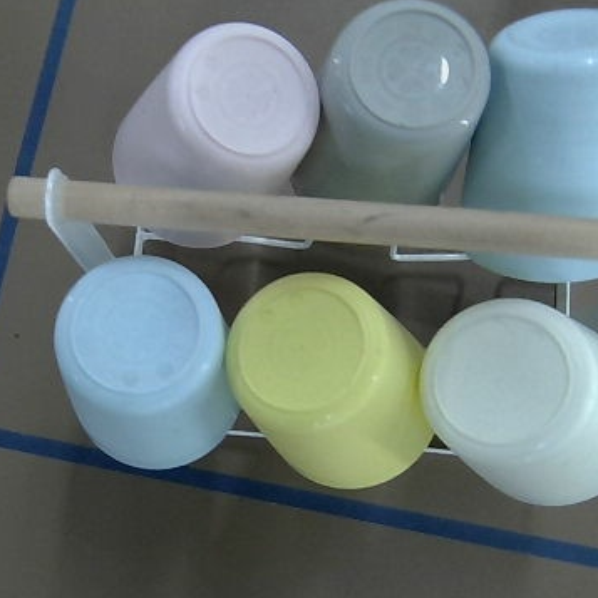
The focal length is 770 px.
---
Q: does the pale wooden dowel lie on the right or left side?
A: Left
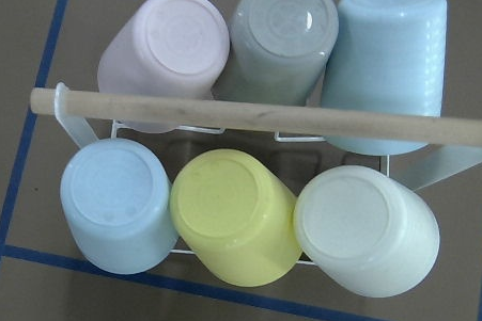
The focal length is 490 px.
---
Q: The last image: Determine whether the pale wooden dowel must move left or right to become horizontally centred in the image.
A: Right
